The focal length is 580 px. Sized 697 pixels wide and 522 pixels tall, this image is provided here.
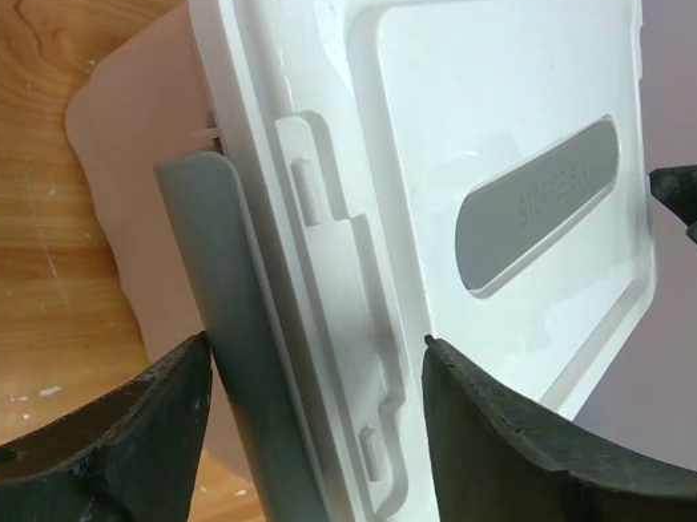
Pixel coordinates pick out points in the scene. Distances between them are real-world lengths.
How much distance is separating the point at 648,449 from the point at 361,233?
2.177 feet

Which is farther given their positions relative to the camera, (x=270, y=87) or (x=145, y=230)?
(x=145, y=230)

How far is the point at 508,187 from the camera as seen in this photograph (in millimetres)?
205

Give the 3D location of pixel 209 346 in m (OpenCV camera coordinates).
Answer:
(-0.034, 0.021, 0.139)

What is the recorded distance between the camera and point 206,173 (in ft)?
0.414

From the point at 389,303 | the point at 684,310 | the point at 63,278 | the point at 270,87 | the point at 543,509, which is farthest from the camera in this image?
the point at 684,310

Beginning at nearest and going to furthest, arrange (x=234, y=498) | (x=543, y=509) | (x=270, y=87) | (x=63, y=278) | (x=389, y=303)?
(x=543, y=509) → (x=270, y=87) → (x=389, y=303) → (x=63, y=278) → (x=234, y=498)

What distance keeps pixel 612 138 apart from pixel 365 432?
21.4cm

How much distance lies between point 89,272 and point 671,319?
62.5 cm

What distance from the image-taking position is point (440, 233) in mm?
171

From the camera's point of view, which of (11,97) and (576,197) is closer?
(11,97)

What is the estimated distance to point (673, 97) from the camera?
65.3 cm

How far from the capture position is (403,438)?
0.520 ft

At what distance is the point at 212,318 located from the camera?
13.6 cm

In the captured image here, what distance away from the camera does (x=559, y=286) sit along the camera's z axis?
24.3 cm

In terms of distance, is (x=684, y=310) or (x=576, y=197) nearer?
(x=576, y=197)

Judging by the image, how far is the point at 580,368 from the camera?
263 millimetres

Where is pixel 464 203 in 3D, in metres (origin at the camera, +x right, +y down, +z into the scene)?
(0.036, -0.018, 0.182)

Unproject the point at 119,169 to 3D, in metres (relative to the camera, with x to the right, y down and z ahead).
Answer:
(-0.087, -0.035, 0.215)

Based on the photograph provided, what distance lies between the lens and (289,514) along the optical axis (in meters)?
0.150

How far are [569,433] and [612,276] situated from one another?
23.1 centimetres

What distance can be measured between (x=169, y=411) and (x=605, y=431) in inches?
27.76

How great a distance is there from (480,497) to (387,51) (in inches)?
4.33
